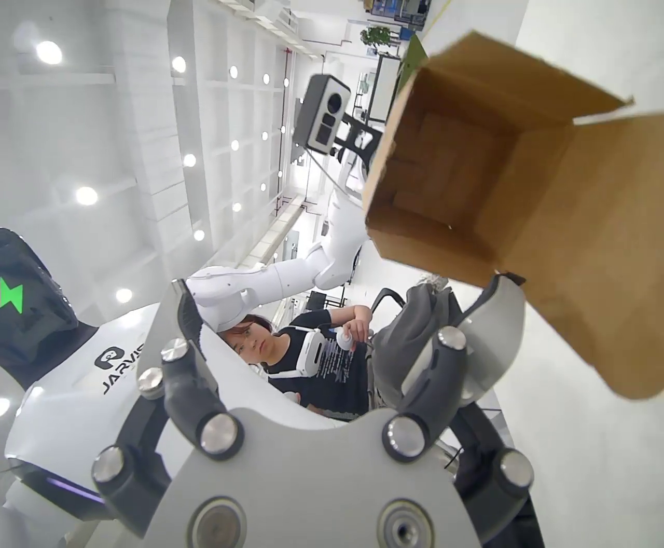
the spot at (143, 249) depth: 11.9 feet
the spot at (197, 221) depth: 14.1 feet
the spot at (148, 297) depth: 12.6 feet
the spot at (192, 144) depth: 12.0 feet
